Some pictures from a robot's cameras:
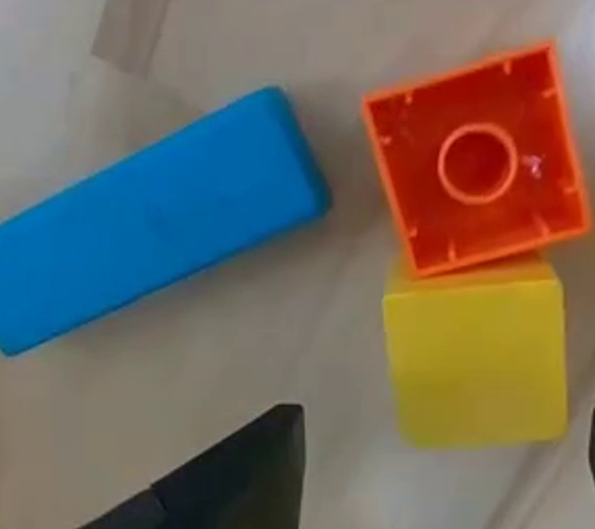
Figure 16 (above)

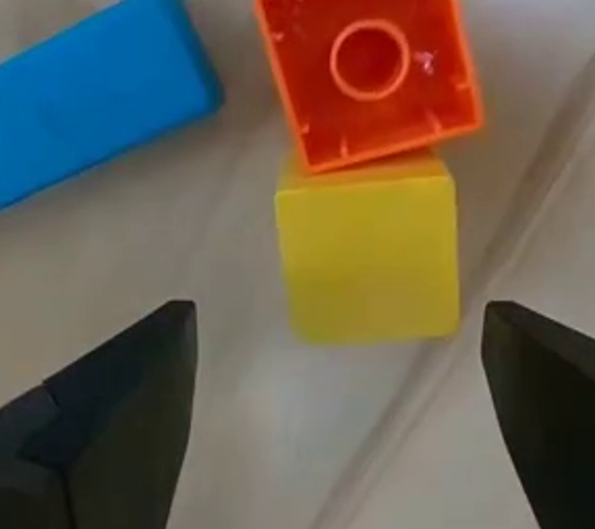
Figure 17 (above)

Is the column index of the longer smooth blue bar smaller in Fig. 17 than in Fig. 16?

yes

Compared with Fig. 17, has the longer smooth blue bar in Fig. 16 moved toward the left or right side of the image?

right

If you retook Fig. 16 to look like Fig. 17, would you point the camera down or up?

down

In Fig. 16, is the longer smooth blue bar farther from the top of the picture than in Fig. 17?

yes

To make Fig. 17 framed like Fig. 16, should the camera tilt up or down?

up

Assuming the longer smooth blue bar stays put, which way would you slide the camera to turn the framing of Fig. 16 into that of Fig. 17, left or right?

right

